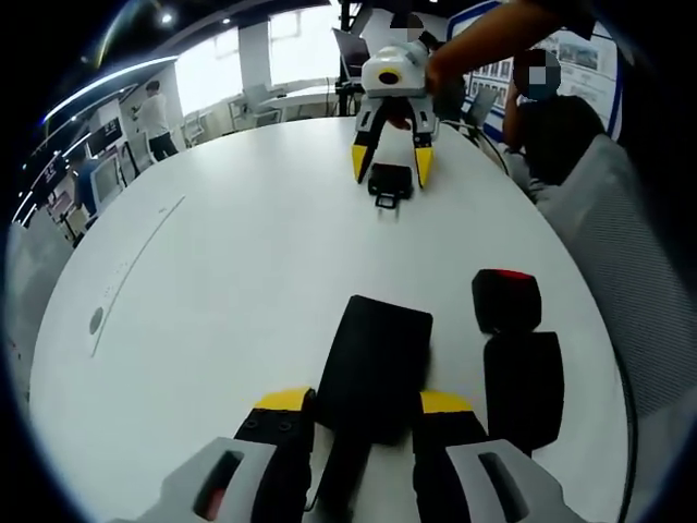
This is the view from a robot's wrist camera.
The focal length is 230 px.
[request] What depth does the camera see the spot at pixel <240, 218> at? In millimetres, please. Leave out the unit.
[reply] 235
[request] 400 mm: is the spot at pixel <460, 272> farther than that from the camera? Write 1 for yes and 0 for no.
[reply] 0
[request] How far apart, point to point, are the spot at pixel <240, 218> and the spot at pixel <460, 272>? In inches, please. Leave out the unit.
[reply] 9.4
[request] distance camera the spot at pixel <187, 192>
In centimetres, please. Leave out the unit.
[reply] 30.3
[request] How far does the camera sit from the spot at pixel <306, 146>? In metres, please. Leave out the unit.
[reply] 0.379
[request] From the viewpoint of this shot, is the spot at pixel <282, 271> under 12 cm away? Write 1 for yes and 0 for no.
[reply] 0
